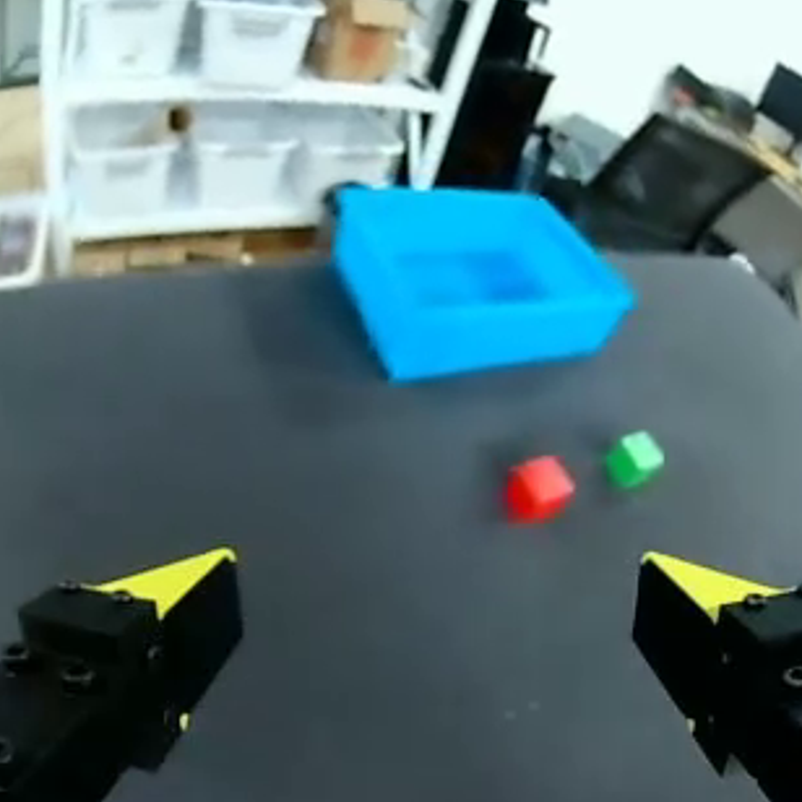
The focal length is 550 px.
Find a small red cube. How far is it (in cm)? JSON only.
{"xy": [537, 488], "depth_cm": 34.2}
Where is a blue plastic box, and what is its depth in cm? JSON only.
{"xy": [462, 279], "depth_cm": 53.1}
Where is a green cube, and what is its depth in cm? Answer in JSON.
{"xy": [636, 456], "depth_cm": 39.3}
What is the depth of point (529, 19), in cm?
165.4
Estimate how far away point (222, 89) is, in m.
1.155
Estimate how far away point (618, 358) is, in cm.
52.9
